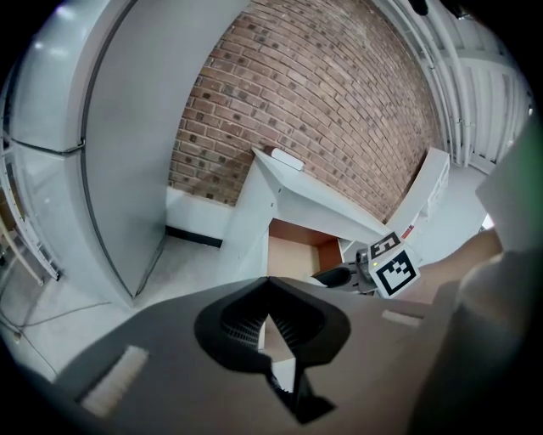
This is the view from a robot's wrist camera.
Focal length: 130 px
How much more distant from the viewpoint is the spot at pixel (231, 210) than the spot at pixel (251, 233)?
472 millimeters.
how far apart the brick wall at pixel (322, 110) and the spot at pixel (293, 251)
792 millimeters.
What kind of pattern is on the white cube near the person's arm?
Black-and-white square marker pattern
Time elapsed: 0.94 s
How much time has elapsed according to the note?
0.94 s
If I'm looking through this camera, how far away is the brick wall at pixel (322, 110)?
594 millimeters.
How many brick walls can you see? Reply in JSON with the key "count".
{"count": 1}
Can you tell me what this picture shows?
A wide-angle view past a black gripper shows a room with a brick wall, a white piece of furniture with an open wooden-toned interior, a tall grey cabinet-like unit, and an arm beside a cube with black-and-white markers.
